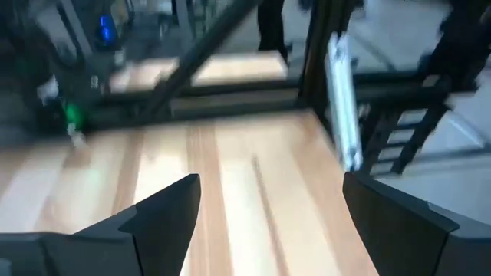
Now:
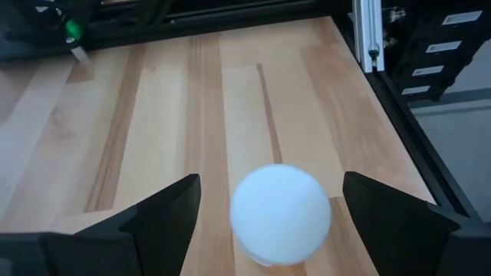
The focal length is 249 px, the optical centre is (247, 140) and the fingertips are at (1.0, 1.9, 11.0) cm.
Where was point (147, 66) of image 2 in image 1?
[147, 154]
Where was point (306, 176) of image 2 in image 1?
out of view
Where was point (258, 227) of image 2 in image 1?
out of view
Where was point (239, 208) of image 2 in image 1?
out of view
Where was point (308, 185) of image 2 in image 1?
out of view
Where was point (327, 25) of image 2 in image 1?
[310, 117]
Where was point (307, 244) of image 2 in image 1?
out of view
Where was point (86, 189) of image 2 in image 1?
out of view
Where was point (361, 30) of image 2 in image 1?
[340, 131]
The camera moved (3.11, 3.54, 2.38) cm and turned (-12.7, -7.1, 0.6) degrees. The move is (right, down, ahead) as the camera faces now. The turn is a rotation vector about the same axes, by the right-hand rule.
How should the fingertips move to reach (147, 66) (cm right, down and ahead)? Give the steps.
Match in image 1: (147, 154)
Lens distortion: small
Without the rotation = (147, 154) rotated by (12.7, 7.1, -0.6) degrees = (180, 100)
Disparity in y = 100 - 66 = 34 px
Pixels from centre = 100 - 140 = -40 px
Depth = (focal length * move down - pixels from centre * move ahead) / disparity = (249 * 3.54 - (-40) * 2.38) / 34 = (881.46 - (-95.2)) / 34 = 976.66 / 34 = 28.7 cm
Right of the camera = (x - centre x) * depth / focal length = (147 - 247) * 28.7 / 249 = -11.5 cm
Down from the camera = (y - centre y) * depth / focal length = (66 - 140) * 28.7 / 249 = -8.5 cm
Offset = (right, down, depth) - fingertips = (-11.5, -8.5, 28.7) - (1.0, 1.9, 11.0) = (-12.5, -10.4, 17.7) cm
Would closing now pinch that exact spot? no
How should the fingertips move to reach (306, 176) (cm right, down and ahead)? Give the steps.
Match in image 1: out of view, so can't triangulate
Depth by eye ~ 11.4 cm
Right of the camera = (x - centre x) * depth / focal length = (306 - 247) * 11.4 / 249 = 2.7 cm
Down from the camera = (y - centre y) * depth / focal length = (176 - 140) * 11.4 / 249 = 1.6 cm
Offset = (right, down, depth) - fingertips = (2.7, 1.6, 11.4) - (1.0, 1.9, 11.0) = (1.7, -0.3, 0.4) cm
Would closing now pinch that exact spot? maybe
